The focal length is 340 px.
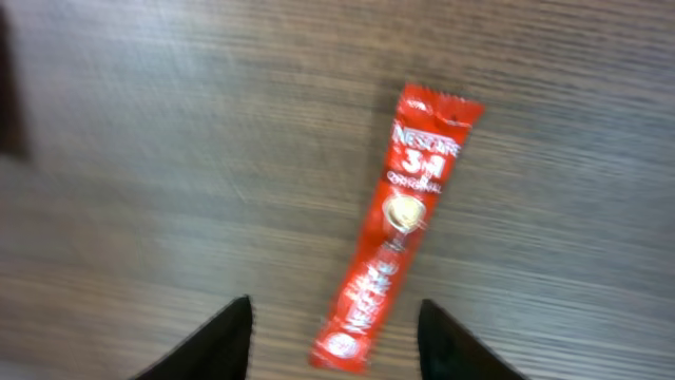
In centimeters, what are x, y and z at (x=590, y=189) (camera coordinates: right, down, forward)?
(11.9, 0.0, 15.8)

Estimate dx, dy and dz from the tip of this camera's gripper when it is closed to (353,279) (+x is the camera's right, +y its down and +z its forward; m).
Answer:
(0.010, 0.010, 0.074)

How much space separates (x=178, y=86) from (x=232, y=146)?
0.035 metres

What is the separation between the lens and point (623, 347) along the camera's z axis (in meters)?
0.185

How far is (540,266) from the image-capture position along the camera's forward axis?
172mm

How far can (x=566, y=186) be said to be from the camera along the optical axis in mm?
158

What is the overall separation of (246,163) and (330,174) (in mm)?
41

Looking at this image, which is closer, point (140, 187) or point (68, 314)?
point (140, 187)

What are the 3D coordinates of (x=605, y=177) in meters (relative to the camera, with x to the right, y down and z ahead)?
(0.125, -0.005, 0.156)

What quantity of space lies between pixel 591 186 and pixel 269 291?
16.7 cm

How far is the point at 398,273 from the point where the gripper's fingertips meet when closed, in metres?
0.077

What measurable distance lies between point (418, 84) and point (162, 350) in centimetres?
20.7

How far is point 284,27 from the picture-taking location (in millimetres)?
143

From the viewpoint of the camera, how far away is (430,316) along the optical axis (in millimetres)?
81

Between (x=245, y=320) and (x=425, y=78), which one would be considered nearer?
(x=245, y=320)

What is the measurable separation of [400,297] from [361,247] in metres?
0.040

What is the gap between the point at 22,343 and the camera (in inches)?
8.22

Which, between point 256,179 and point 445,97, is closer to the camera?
point 445,97

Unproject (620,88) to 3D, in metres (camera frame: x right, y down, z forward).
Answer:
(0.121, -0.042, 0.143)

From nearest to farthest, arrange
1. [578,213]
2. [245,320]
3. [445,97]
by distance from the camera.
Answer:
[245,320] < [445,97] < [578,213]

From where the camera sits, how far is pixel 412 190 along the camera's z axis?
14.9 cm

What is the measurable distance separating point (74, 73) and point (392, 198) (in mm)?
155

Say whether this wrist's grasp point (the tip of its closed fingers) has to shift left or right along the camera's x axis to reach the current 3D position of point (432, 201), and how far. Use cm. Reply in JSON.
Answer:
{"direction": "right", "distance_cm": 4.5}

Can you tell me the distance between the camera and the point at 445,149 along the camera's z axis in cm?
14.5

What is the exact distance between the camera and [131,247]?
0.182 metres

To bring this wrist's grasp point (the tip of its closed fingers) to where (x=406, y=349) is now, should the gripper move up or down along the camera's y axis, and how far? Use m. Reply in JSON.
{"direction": "down", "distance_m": 0.057}

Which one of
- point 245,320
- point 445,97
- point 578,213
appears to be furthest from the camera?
point 578,213
